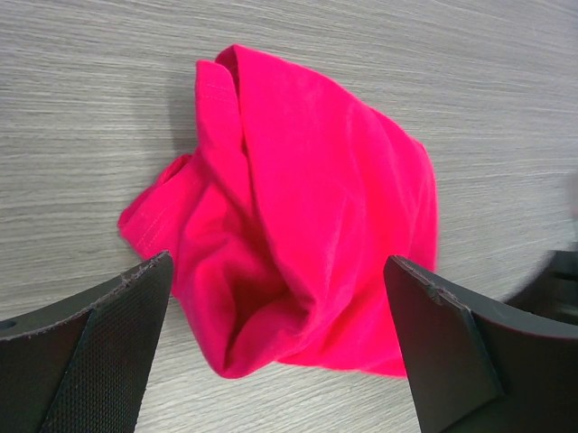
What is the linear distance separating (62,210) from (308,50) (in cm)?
23.7

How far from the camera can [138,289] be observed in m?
0.112

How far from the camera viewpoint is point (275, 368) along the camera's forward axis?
0.255 meters

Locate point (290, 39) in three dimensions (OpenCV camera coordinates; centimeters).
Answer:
(0.0, -15.8, 31.0)

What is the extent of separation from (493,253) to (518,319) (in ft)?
1.158

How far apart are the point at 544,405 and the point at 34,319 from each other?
0.105 m

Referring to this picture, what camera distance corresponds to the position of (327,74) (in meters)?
0.322

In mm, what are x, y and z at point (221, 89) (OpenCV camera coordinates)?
(-40, -75, 205)

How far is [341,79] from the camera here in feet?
1.078

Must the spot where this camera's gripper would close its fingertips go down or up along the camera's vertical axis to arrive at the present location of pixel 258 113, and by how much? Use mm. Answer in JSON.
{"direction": "up", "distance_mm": 80}

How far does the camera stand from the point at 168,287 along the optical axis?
0.143 meters

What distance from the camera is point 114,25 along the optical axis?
0.804 ft

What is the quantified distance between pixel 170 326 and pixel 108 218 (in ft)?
0.260

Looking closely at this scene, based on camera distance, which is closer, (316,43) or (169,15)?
(169,15)

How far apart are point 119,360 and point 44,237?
0.482 feet

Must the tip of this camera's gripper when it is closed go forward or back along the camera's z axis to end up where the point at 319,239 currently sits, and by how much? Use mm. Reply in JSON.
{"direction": "forward", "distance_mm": 46}

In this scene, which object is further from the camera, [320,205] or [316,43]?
[316,43]

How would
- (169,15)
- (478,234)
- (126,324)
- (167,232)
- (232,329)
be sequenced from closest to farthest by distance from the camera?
(126,324), (232,329), (167,232), (169,15), (478,234)

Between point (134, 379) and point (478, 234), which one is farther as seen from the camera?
point (478, 234)

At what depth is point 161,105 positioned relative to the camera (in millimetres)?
250

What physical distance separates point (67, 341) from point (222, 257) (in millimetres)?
121

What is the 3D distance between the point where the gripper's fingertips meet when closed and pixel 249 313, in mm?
62

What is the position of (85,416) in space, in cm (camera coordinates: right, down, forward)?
(-4.8, 4.7, 8.3)

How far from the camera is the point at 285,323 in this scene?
17.9 centimetres

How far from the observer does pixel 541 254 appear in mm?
425

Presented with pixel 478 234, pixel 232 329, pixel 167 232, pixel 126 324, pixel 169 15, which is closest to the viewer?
pixel 126 324

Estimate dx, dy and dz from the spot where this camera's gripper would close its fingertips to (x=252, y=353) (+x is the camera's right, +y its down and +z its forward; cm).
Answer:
(-1.6, 5.0, 2.9)
